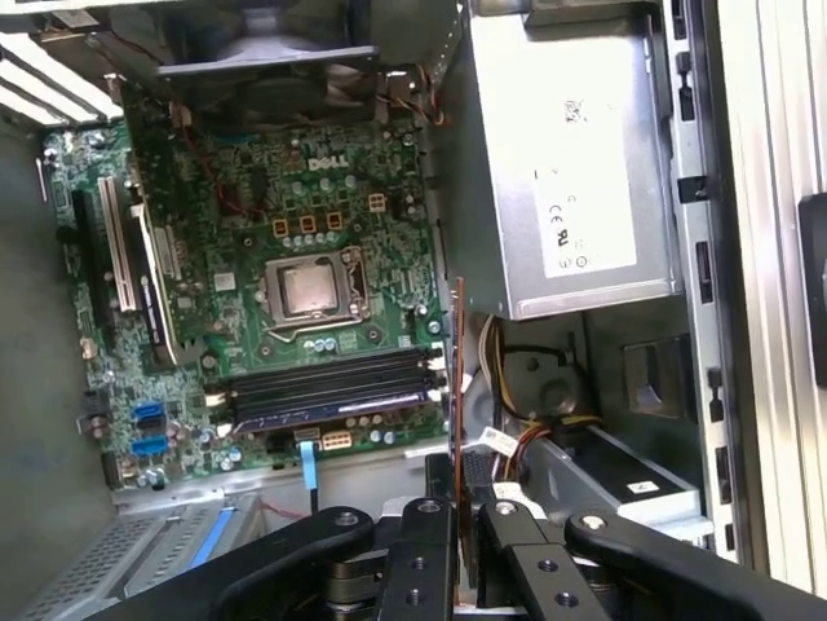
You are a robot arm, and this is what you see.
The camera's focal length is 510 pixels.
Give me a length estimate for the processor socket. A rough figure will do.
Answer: 7 cm
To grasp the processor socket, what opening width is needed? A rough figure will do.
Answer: 5 cm
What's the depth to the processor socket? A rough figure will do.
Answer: 35 cm
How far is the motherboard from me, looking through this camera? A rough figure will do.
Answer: 35 cm
